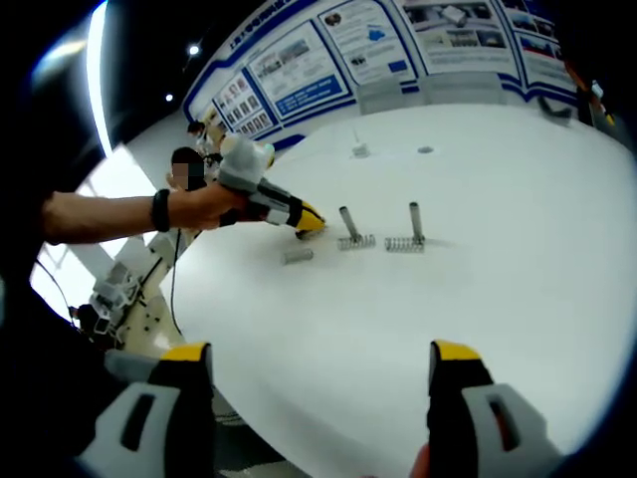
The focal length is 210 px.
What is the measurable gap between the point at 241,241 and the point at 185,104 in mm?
4618

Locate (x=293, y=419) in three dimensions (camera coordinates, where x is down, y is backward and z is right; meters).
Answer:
(0.174, -0.156, -0.029)

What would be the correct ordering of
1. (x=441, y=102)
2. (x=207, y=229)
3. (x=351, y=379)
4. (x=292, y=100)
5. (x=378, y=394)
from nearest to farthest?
(x=378, y=394), (x=351, y=379), (x=207, y=229), (x=441, y=102), (x=292, y=100)

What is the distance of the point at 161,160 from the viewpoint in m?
3.012

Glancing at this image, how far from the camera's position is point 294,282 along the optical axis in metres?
0.298

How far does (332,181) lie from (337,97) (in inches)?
81.58

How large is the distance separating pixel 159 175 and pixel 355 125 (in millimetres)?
4117

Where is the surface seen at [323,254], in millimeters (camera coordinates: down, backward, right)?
(12, -313, 3)

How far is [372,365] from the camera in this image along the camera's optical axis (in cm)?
17.1

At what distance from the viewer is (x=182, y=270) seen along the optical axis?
53.2cm

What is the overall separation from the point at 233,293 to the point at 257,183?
0.650 feet

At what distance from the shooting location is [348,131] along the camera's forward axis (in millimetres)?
775

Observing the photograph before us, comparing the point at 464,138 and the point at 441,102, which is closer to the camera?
the point at 464,138

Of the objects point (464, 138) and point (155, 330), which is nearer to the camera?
point (464, 138)

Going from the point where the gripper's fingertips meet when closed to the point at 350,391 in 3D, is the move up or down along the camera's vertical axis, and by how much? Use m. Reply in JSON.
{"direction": "down", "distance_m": 0.074}

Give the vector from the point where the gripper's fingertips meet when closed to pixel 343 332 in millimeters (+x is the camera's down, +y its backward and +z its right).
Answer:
(30, -85, 20)

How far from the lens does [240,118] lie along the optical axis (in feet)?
8.922

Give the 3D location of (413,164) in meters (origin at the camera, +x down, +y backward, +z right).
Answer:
(-0.173, -0.386, 0.193)

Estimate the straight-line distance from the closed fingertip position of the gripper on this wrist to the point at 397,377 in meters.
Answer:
0.089

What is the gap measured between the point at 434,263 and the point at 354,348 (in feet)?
0.431

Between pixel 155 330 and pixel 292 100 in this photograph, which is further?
pixel 292 100

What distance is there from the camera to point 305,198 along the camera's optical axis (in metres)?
0.477

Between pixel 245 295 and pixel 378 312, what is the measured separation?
8.62 inches

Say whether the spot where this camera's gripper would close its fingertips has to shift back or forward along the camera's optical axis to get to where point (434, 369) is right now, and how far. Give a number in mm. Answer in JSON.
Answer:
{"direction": "back", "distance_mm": 48}

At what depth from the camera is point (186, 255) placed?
0.599 m

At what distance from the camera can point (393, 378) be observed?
153mm

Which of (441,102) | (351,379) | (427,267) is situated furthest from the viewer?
(441,102)
